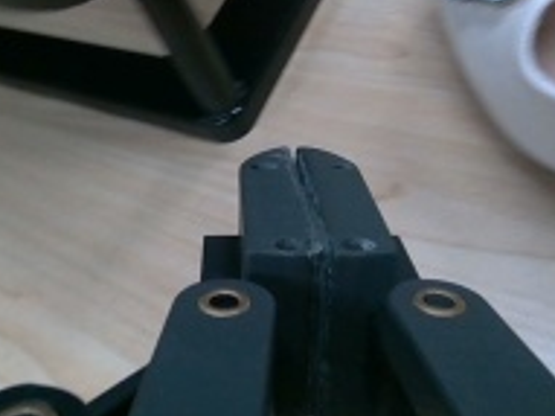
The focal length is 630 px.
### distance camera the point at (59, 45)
11.8 inches.

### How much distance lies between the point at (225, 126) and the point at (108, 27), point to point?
4.3 inches.

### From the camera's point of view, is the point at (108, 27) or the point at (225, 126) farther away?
The point at (108, 27).

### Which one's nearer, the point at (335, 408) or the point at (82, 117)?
The point at (335, 408).

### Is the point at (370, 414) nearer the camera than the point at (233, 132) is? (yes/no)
Yes.

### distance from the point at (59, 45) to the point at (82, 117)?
1.7 inches.

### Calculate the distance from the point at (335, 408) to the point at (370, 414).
0.2 inches.

